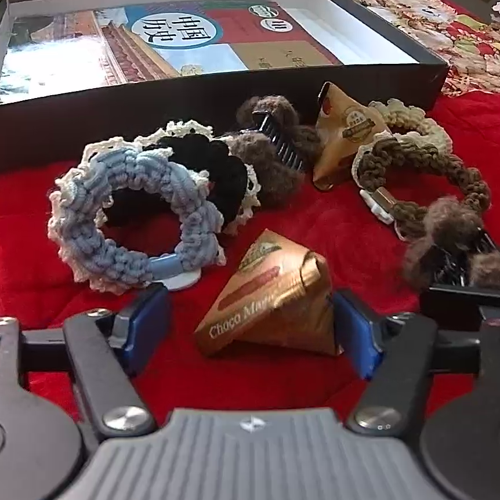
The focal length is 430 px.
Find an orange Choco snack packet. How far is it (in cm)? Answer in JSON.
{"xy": [347, 125], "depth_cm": 22.2}
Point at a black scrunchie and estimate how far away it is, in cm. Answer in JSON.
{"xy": [195, 152], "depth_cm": 17.4}
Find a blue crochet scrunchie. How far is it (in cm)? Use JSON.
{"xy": [115, 165], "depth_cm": 14.8}
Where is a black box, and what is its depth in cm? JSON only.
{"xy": [47, 128], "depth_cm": 20.2}
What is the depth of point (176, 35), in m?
0.340
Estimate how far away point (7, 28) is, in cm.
30.7
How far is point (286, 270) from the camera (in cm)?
13.8
